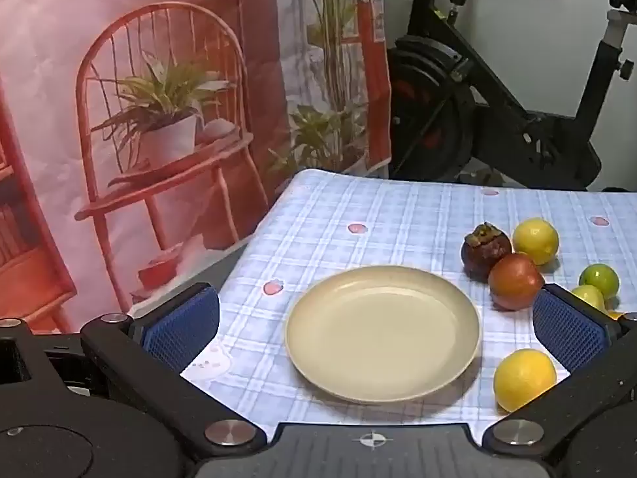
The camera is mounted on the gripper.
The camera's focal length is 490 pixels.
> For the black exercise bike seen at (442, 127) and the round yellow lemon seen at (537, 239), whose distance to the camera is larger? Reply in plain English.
Looks like the black exercise bike.
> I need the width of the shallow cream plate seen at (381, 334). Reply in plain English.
My estimate is 194 mm.
